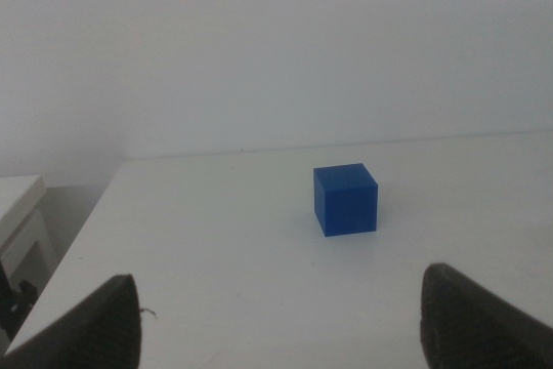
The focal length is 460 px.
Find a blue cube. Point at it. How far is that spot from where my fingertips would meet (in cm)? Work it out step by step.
Where the fingertips would meet: pixel (288, 298), depth ≈ 11.9 cm
Blue cube: pixel (345, 183), depth ≈ 42.8 cm
Forward = object depth − fingertip depth = 42.8 − 11.9 = 30.9 cm
Right of the fingertips ≈ 6.2 cm
Down from the fingertips ≈ -3.1 cm
Distance = √(forward² + right² + down²) = √(30.9² + 6.2² + (-3.1)²) = 31.7 cm
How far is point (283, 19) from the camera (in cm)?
57.5
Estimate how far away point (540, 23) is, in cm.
57.7
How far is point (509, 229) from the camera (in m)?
0.44
